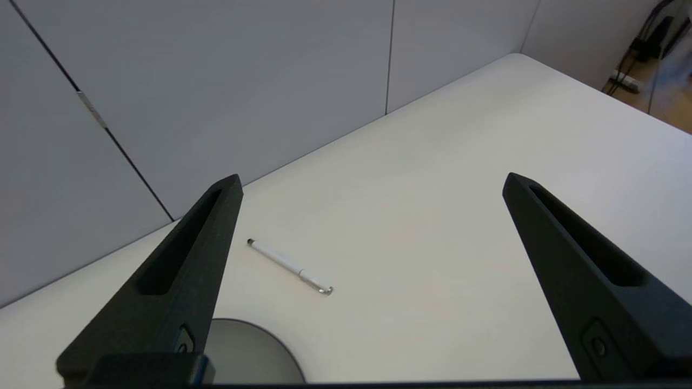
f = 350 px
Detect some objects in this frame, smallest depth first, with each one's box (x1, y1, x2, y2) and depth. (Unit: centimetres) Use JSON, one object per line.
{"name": "gray round object", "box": [204, 319, 305, 384], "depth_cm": 38.8}
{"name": "white pen", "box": [247, 238, 334, 296], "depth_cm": 47.3}
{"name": "white power strip", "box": [610, 70, 642, 93], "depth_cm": 178.8}

